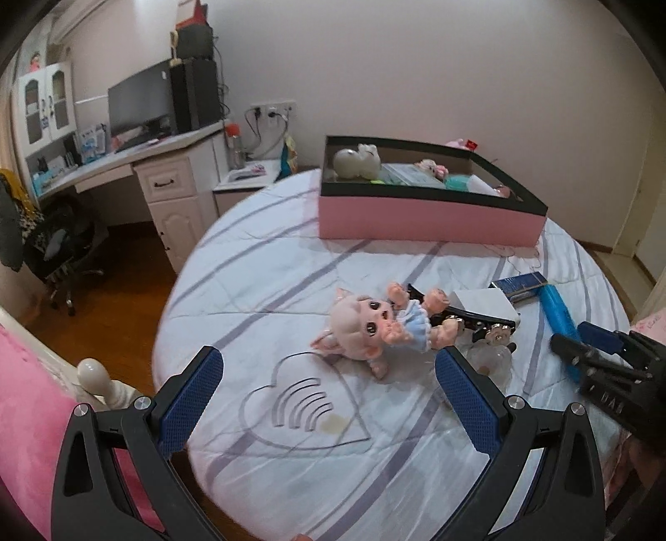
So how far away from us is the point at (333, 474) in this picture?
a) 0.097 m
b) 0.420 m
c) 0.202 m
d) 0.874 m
a
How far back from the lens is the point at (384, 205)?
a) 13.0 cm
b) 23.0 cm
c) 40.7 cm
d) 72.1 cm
b
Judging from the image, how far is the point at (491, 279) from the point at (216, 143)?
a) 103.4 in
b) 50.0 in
b
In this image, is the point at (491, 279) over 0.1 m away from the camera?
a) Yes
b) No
a
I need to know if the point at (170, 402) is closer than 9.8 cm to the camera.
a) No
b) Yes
b
